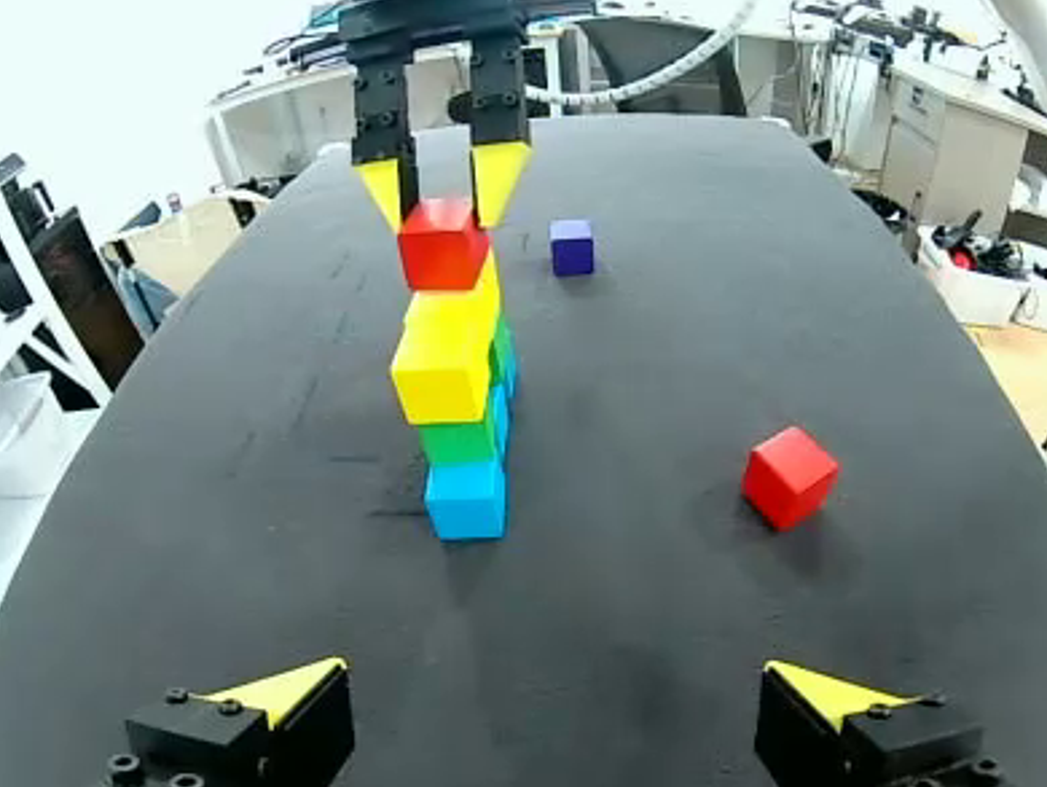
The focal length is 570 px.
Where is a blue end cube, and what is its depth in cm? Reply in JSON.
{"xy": [463, 492], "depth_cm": 23.7}
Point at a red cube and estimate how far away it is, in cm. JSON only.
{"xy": [790, 471], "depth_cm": 23.2}
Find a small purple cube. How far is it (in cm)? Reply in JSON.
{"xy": [570, 235], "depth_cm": 38.0}
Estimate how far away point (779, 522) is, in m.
0.242
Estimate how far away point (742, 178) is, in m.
0.519
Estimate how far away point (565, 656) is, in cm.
21.9
